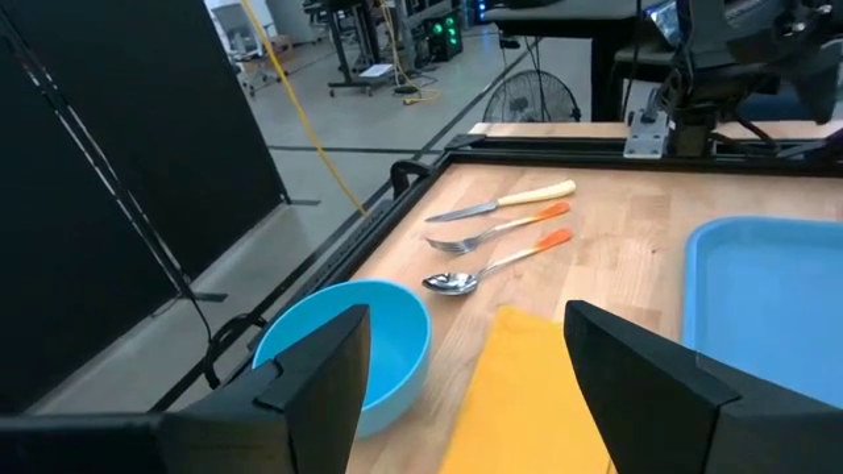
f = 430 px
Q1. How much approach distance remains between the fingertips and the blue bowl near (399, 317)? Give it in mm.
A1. approximately 251 millimeters

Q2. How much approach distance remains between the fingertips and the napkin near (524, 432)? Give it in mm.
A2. approximately 159 millimeters

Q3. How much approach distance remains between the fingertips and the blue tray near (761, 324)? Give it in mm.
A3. approximately 223 millimeters

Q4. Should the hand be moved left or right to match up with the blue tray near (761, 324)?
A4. right

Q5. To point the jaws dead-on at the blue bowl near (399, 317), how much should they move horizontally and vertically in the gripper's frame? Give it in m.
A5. 0.034 meters left / 0.147 meters down

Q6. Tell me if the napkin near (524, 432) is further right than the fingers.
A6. yep

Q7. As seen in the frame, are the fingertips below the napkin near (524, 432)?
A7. nope

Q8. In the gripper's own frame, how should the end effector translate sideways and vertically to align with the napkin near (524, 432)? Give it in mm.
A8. 66 millimeters right / 193 millimeters down

